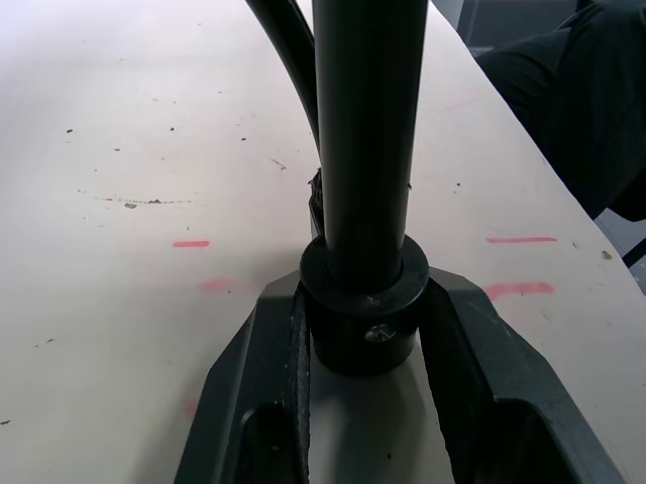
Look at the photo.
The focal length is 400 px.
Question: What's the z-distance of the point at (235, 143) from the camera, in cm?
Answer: Close to 16.3 centimeters.

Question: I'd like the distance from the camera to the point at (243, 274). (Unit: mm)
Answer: Depth: 115 millimeters.

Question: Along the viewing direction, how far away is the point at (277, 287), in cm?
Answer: About 8.3 centimeters.

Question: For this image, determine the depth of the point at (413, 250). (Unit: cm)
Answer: The camera is 8.6 centimeters from the point at (413, 250).

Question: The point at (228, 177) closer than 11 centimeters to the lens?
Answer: No

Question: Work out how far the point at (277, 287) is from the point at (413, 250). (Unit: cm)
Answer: Straight line: 3.0 centimeters.

